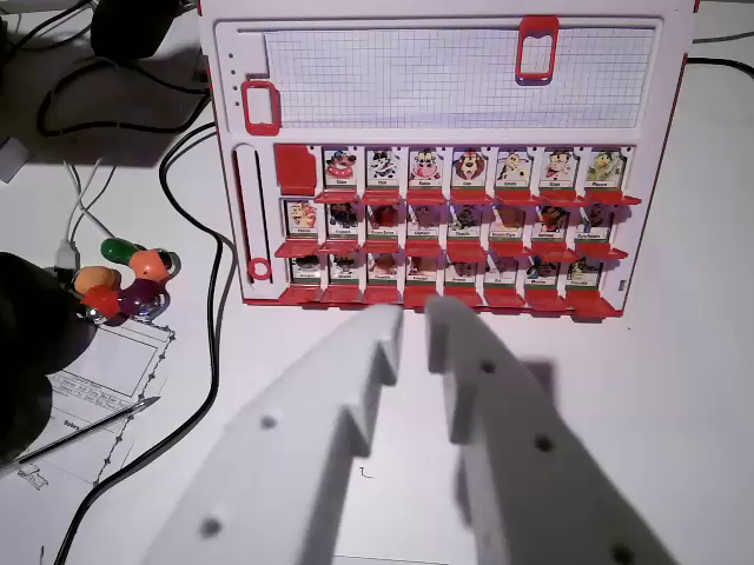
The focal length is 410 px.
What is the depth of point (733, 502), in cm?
27.3
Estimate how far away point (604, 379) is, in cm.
30.9
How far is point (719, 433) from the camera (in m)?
0.290
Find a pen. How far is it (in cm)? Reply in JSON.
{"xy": [90, 430], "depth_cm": 31.2}
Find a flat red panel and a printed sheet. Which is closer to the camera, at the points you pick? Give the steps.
Flat red panel: at (295, 168), depth ~ 29.3 cm
Printed sheet: at (106, 377), depth ~ 32.8 cm
Depths: 29.3 < 32.8
Closer to the camera: flat red panel
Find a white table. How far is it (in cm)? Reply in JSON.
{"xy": [696, 389], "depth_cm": 30.3}
